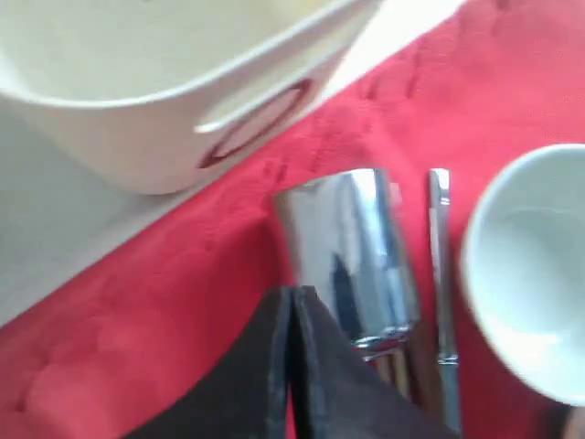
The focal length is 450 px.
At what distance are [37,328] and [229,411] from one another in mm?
197

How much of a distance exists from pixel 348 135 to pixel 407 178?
0.146 ft

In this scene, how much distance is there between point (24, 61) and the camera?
0.251 meters

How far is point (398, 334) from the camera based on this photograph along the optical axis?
0.199 m

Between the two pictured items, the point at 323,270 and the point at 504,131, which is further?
the point at 504,131

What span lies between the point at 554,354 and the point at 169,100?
239 mm

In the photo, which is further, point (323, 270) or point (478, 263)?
point (478, 263)

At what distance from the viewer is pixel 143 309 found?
0.230m

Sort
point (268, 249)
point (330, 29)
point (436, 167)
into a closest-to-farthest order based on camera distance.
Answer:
point (330, 29), point (268, 249), point (436, 167)

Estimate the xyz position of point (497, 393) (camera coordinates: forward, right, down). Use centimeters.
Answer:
(25.3, 11.5, 10.8)

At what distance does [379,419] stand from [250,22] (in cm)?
26.2

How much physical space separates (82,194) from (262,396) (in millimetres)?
212

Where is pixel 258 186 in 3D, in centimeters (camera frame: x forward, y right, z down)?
(25.3, -1.8, -0.7)

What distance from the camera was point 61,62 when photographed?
0.839 feet

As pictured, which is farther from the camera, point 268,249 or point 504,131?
point 504,131

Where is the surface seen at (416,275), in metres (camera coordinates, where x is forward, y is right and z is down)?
(0.262, 0.073, 0.045)

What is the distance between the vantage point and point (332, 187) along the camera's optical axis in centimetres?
20.6

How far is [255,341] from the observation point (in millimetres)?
87

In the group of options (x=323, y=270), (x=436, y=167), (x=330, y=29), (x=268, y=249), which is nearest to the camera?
(x=330, y=29)

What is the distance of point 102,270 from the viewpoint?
9.16 inches

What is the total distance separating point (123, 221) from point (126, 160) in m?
0.089

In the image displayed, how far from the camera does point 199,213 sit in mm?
244

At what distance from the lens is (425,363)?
0.249 m
